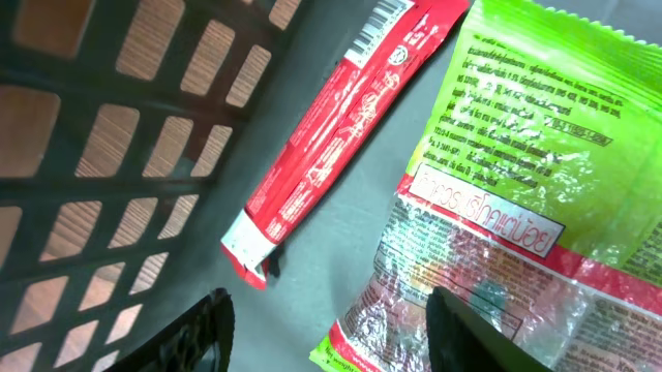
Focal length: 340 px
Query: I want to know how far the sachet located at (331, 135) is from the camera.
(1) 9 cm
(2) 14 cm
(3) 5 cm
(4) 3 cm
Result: (2)
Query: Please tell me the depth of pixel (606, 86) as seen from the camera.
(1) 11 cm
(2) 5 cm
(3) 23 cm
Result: (1)
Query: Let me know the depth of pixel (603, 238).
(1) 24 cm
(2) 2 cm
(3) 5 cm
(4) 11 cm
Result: (4)
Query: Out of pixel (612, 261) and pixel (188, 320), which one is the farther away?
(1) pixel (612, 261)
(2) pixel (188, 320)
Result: (1)
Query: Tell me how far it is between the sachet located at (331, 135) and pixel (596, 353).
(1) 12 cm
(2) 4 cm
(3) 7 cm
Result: (1)
